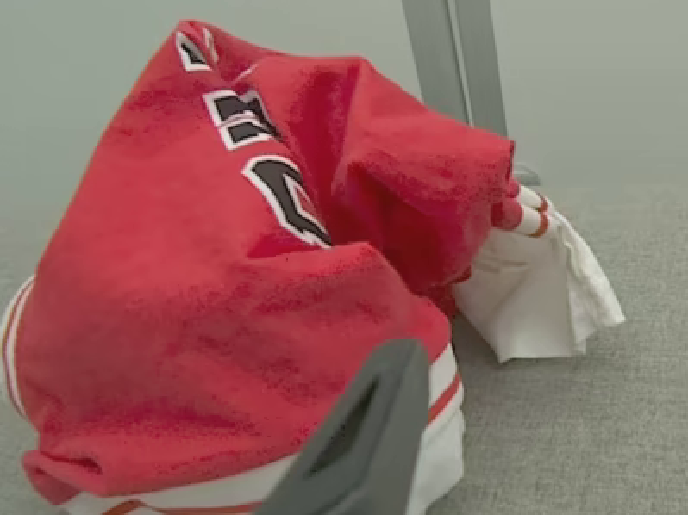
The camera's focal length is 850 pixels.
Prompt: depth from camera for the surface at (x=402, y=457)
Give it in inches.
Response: Roughly 3.7in.

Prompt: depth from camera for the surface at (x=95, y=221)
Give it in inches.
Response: Roughly 9.4in.

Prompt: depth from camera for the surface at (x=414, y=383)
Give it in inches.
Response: Roughly 4.0in.

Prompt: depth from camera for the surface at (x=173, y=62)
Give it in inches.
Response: Roughly 10.0in.

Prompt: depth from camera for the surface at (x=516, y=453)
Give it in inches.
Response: Roughly 10.2in.

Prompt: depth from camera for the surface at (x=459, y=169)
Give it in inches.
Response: Roughly 8.6in.

